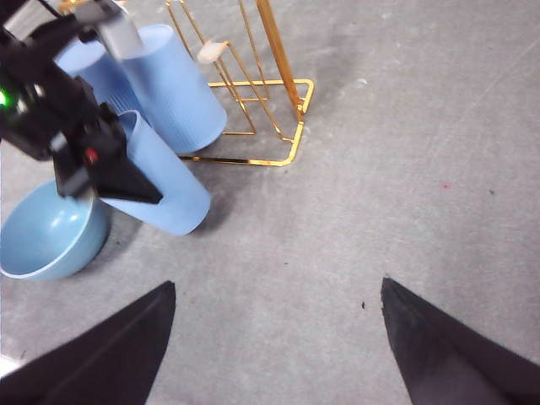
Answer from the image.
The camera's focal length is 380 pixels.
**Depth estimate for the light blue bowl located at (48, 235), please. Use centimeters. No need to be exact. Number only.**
45

